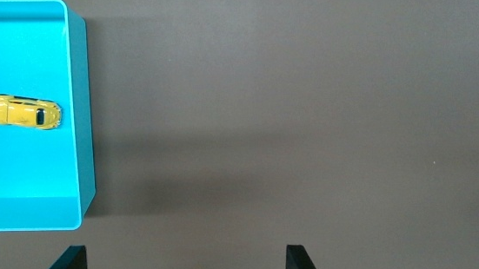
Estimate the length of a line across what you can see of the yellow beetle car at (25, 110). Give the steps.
Actual span ≈ 4.5 cm
Edges: (24, 126), (27, 97)
Span in the image = √((27 − 24)² + (126 − 97)²) = 29 px
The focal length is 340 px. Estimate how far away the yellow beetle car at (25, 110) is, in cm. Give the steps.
Distance from the camera = focal length × actual span ÷ span in the image = 340 × 4.5 ÷ 29 = 52.8 cm
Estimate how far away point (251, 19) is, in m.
0.529
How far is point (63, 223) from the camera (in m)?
0.487
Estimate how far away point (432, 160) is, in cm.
58.7
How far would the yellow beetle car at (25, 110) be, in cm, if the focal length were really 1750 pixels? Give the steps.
Distance from the camera = focal length × actual span ÷ span in the image = 1750 × 4.5 ÷ 29 = 271.6 cm
